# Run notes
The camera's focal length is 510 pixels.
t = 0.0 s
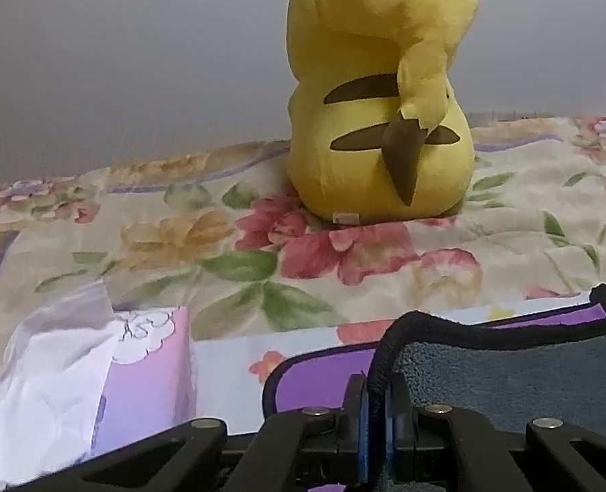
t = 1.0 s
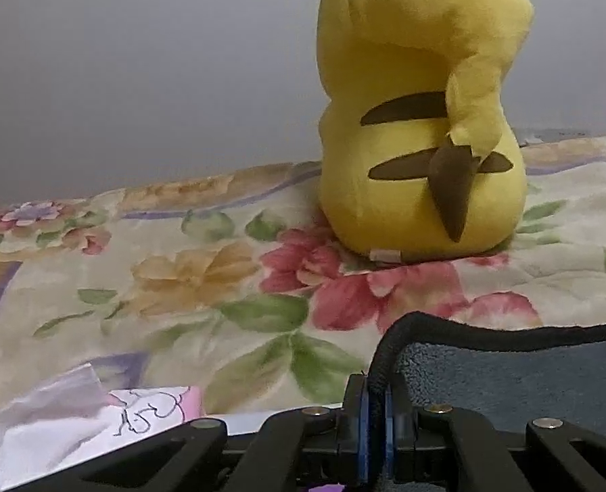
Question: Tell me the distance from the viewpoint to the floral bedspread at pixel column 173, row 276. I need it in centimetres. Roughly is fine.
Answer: about 55 cm

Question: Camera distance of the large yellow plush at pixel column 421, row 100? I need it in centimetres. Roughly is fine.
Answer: about 47 cm

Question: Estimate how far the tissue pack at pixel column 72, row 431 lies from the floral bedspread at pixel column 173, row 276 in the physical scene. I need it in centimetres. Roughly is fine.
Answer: about 33 cm

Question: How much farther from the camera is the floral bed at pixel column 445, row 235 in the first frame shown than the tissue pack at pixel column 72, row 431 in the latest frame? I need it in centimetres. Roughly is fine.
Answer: 33 cm

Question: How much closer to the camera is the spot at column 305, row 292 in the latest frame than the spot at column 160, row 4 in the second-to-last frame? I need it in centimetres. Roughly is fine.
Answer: 87 cm

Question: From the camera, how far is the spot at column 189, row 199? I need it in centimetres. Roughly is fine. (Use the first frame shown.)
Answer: about 71 cm

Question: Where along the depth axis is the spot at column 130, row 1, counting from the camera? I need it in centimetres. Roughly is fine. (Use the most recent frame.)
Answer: about 127 cm

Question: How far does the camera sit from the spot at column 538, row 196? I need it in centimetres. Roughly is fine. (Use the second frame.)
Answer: about 64 cm

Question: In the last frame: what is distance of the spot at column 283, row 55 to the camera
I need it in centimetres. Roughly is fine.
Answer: about 137 cm

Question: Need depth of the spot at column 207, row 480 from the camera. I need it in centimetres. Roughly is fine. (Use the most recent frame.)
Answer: about 8 cm

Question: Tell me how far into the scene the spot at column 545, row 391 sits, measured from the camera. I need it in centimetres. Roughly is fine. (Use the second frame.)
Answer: about 17 cm

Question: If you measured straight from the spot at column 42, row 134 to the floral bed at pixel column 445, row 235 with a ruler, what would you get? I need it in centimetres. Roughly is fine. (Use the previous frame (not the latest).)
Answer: about 142 cm

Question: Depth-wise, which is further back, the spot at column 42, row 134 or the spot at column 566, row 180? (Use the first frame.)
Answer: the spot at column 42, row 134

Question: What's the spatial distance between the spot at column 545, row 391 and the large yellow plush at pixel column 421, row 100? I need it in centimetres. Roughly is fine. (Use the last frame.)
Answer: about 36 cm

